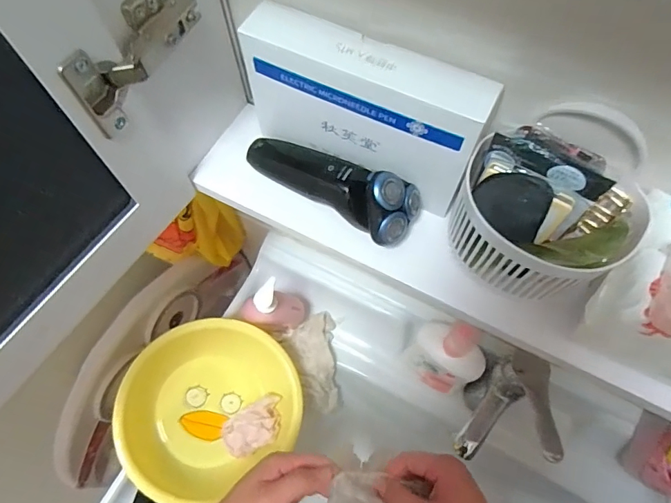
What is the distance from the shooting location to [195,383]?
2.074 feet

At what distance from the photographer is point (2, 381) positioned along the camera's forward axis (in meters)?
0.319

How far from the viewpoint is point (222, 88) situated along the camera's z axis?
39.2 centimetres

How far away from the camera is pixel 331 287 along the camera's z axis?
69.7 centimetres

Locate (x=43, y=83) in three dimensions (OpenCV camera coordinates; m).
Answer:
(-0.159, -0.091, 0.240)

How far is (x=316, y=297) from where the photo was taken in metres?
0.706

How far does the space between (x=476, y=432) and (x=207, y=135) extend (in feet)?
1.465

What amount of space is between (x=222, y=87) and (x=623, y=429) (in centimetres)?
66.8

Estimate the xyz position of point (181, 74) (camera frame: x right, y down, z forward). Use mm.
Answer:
(-118, -136, 338)

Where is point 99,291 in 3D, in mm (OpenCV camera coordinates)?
(-194, 33, 362)

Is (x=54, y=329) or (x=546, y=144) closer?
(x=546, y=144)

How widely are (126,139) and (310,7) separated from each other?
216 millimetres

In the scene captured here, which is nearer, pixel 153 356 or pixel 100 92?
pixel 100 92

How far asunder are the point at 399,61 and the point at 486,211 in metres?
0.120

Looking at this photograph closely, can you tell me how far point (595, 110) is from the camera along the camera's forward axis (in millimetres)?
287

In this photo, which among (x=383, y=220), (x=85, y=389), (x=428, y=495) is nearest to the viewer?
(x=383, y=220)

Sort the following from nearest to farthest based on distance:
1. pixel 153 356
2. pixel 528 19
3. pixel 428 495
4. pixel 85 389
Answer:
pixel 428 495
pixel 528 19
pixel 153 356
pixel 85 389

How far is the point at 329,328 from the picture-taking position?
695mm

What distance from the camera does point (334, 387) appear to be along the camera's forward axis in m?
0.704

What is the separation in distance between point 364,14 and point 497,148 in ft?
0.713

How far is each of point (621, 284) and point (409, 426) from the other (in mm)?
484

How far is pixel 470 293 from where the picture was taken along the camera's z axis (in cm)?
38.4

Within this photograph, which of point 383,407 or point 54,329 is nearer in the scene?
point 54,329
